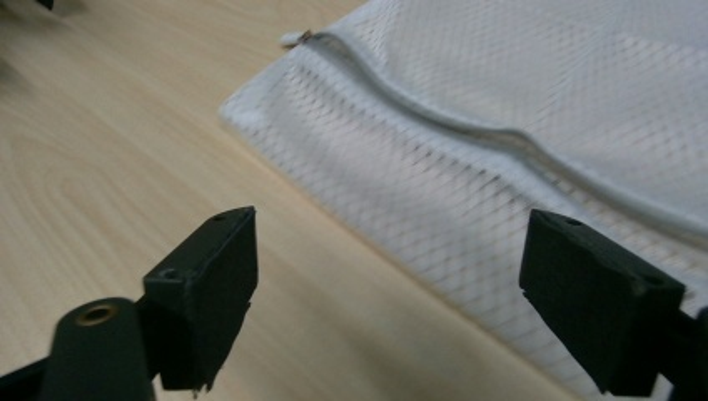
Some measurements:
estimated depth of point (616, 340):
2.6 inches
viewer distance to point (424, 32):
8.9 inches
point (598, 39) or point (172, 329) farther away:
point (598, 39)
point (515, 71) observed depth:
8.0 inches
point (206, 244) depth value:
2.9 inches
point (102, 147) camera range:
7.5 inches
